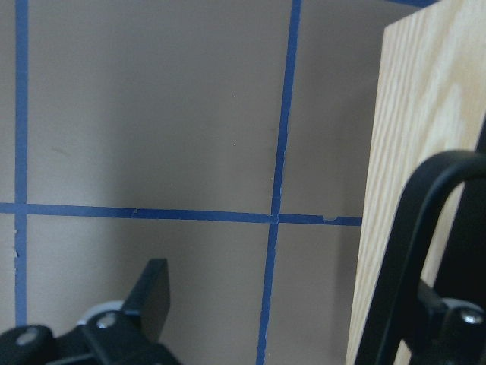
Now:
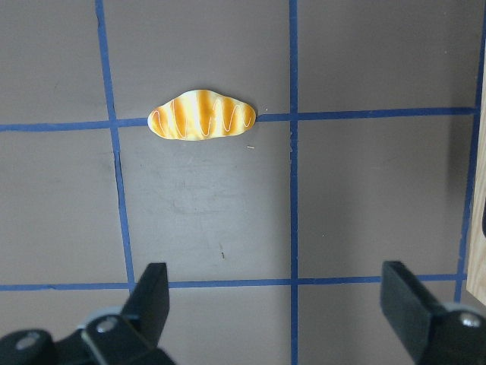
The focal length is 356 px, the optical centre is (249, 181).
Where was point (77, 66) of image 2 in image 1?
out of view
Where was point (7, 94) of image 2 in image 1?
out of view
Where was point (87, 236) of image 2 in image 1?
out of view
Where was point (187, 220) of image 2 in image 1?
out of view
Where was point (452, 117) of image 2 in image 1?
[242, 225]
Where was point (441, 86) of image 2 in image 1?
[228, 186]
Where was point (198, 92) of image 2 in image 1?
out of view
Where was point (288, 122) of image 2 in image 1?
[10, 214]
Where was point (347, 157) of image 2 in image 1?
[100, 268]
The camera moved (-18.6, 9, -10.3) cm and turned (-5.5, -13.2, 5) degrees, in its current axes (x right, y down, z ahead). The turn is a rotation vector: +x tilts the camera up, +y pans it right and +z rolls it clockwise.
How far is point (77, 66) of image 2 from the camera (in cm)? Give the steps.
Same point in image 1: out of view, so can't triangulate
Depth by eye ≈ 45.4 cm
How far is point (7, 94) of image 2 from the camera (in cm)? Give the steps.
Same point in image 1: out of view, so can't triangulate
Depth by eye ≈ 46.3 cm
